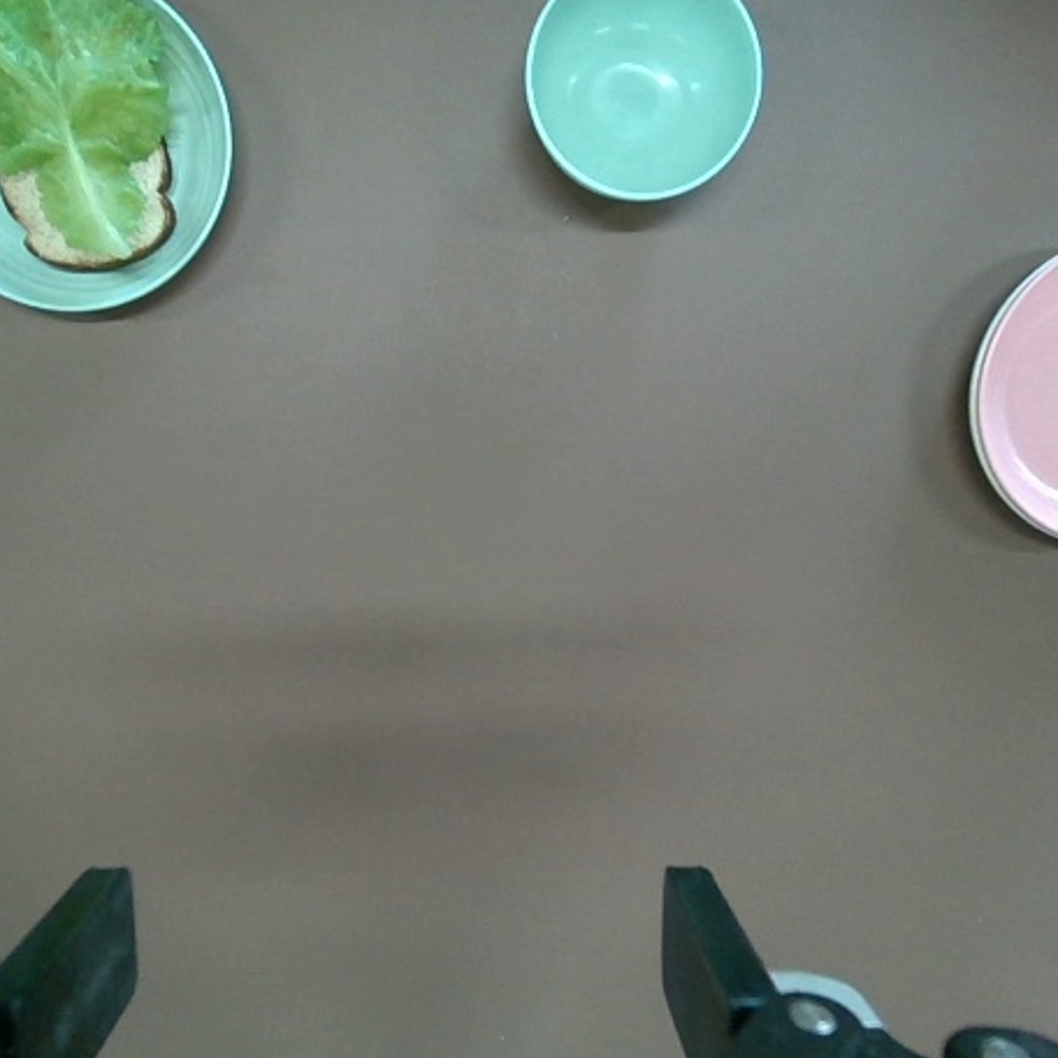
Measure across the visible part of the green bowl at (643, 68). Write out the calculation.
Physical size ≈ 13.5 cm
Edge pixels: (527, 91), (759, 91)
Apparent size = 759 - 527 = 232 px
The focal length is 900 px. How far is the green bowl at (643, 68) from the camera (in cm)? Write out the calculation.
Distance from the camera = focal length * physical size / apparent size = 900 * 13.5 / 232 = 52.4 cm
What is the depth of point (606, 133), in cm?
54.9
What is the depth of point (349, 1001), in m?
0.640
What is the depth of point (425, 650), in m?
0.604
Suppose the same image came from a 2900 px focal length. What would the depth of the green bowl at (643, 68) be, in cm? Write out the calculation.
Distance from the camera = focal length * physical size / apparent size = 2900 * 13.5 / 232 = 168.8 cm
